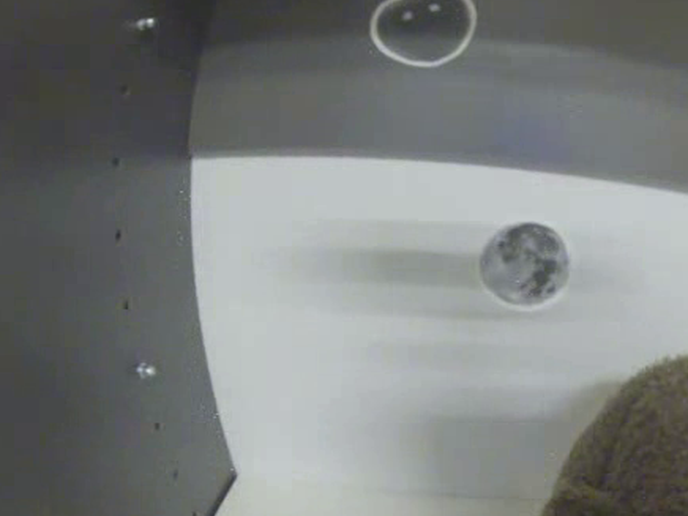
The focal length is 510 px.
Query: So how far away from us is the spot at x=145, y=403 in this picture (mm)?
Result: I'd say 210 millimetres.
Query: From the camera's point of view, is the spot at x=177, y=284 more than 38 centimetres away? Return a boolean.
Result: false
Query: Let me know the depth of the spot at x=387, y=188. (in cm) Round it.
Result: It's roughly 22 centimetres from the lens.
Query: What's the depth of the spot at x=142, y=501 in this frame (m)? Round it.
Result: Estimated at 0.19 metres.
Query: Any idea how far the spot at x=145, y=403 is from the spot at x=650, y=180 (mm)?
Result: The distance is about 251 millimetres.
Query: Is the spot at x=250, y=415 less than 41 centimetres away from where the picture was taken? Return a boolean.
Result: true
